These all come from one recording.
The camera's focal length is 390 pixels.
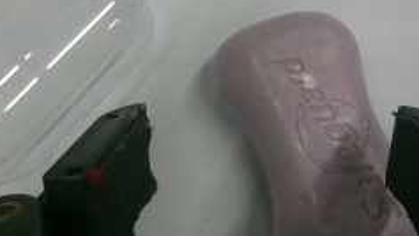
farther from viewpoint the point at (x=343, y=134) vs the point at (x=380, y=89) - The point at (x=380, y=89).
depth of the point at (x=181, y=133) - 15 cm.
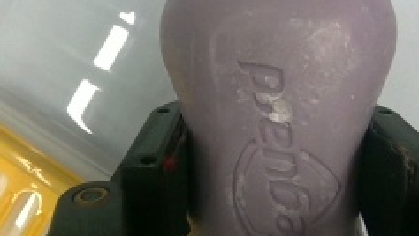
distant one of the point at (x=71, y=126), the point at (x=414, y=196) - The point at (x=71, y=126).
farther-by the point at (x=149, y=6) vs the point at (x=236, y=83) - 10 cm.
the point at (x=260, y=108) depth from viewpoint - 7 cm.
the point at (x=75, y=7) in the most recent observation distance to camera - 18 cm.
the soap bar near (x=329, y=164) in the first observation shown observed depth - 11 cm.
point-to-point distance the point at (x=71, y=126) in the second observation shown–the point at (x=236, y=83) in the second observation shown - 13 cm.
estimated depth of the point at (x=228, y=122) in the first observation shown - 15 cm.
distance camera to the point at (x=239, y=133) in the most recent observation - 7 cm.
